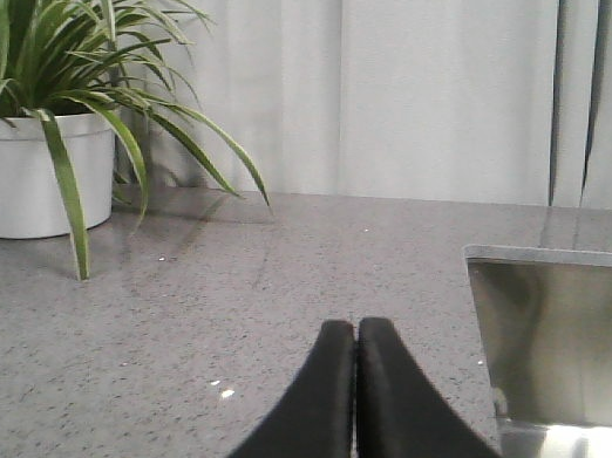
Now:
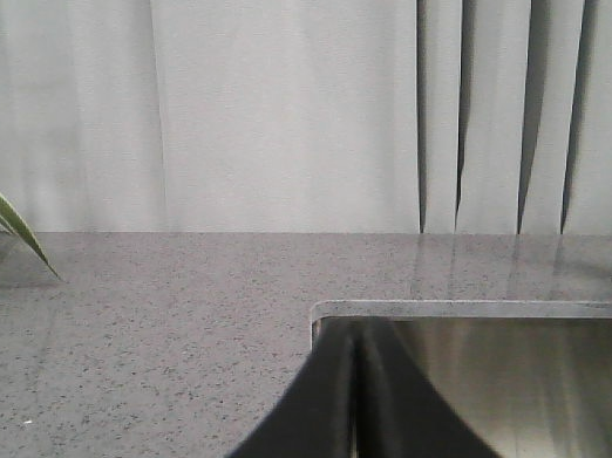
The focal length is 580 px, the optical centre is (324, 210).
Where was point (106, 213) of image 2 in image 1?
[292, 179]
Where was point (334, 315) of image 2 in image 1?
[478, 256]
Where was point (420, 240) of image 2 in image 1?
[548, 211]
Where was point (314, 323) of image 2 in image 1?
[465, 258]
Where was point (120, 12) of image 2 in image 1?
[317, 23]
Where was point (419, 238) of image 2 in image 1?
[547, 209]
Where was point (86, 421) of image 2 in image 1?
[323, 293]
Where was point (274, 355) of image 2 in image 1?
[440, 272]
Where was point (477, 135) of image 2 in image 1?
[605, 123]
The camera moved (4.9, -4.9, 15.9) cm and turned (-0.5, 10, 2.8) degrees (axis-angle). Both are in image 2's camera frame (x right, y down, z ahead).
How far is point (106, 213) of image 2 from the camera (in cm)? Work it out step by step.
Match in image 1: (292, 179)
Lens distortion: small
Without the rotation = (292, 179) rotated by (0.5, -10, -2.8) degrees = (187, 177)
Shift in x = 187 - 106 = 81 px
Pixels from centre = 187 - 324 = -137 px
Depth = (focal length × move right - pixels from centre × move ahead) / shift = (580 × 4.9 - (-137) × 15.9) / 81 = (2842 - (-2178.3)) / 81 = 5020.3 / 81 = 62.0 cm
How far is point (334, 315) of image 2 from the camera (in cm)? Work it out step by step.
Match in image 1: (478, 256)
Lens distortion: small
Without the rotation = (478, 256) rotated by (0.5, -10, -2.8) degrees = (375, 245)
Shift in y = 245 - 315 = -70 px
Pixels from centre = 245 - 210 = 35 px
Depth = (focal length × move down - pixels from centre × move ahead) / shift = (580 × (-4.9) - 35 × 15.9) / (-70) = (-2842 - 556.5) / (-70) = -3398.5 / (-70) = 48.5 cm
